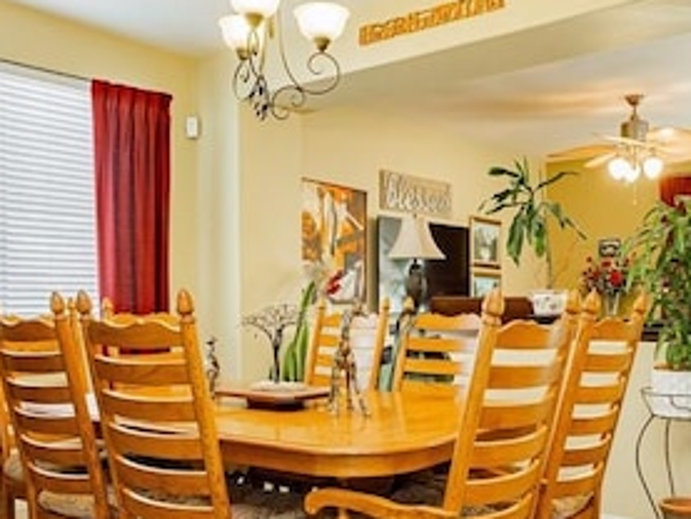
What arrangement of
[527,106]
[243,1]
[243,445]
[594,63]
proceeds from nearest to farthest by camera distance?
[243,445]
[243,1]
[594,63]
[527,106]

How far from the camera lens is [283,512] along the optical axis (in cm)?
213

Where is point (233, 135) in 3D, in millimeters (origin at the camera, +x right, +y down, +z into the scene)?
(-669, -726, 4943)

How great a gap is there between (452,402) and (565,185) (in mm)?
6344

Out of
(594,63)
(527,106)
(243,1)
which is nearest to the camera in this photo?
(243,1)

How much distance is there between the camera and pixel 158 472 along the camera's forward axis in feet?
6.45

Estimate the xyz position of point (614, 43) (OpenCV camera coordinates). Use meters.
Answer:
(1.27, -1.00, 3.89)

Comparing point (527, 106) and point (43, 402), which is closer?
point (43, 402)

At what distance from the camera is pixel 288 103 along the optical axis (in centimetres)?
499

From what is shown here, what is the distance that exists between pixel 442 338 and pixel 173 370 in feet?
4.72

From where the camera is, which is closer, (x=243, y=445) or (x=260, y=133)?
(x=243, y=445)

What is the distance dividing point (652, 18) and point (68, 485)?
2977 mm

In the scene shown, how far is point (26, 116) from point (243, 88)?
4.01ft

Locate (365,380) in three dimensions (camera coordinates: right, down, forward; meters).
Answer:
(0.08, 0.50, 3.32)

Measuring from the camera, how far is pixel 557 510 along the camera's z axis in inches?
92.2

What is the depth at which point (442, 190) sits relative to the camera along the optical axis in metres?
7.32

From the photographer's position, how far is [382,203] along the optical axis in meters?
6.65

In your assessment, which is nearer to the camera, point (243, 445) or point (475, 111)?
point (243, 445)

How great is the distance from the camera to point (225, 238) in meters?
4.96

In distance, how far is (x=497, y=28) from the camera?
3.80 m

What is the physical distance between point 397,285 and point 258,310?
202 cm

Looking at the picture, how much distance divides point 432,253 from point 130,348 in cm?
429

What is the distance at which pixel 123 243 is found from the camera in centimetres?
458
